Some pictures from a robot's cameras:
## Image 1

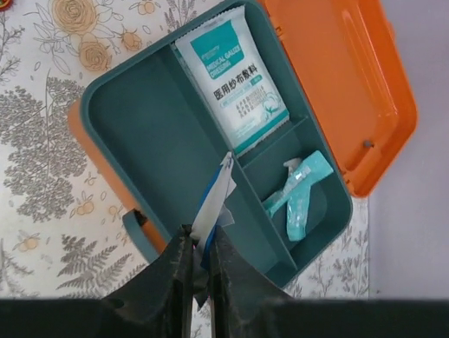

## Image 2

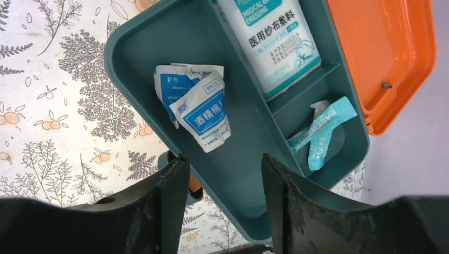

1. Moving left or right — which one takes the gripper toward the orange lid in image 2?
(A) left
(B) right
B
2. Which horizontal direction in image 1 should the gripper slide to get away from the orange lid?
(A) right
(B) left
B
